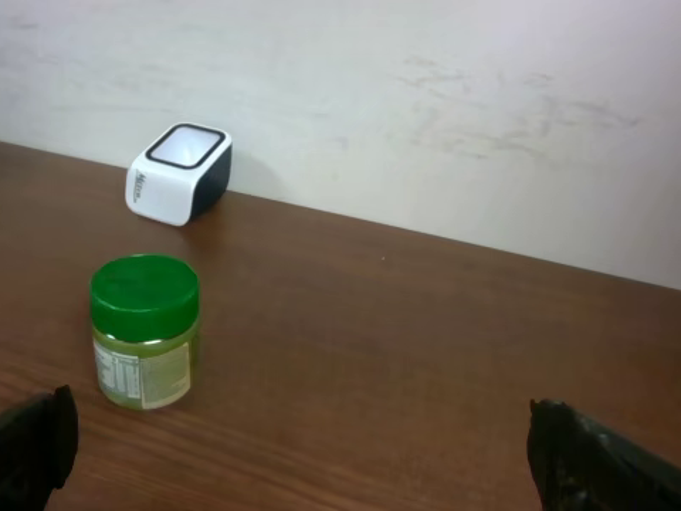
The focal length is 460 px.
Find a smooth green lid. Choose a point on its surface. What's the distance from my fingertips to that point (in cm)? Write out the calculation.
Where the fingertips would meet: at (291, 423), depth ≈ 9.5 cm
Smooth green lid: at (146, 283), depth ≈ 28.3 cm
Ahead = object depth - fingertip depth = 28.3 - 9.5 = 18.8 cm
Right of the fingertips ≈ -8.9 cm
Down from the fingertips ≈ -1.7 cm
Total distance = sqrt(ahead^2 + right^2 + down^2) = sqrt(18.8^2 + (-8.9)^2 + (-1.7)^2) = 20.9 cm
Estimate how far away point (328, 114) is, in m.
0.570
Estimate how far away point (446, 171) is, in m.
0.565
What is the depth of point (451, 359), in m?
0.391
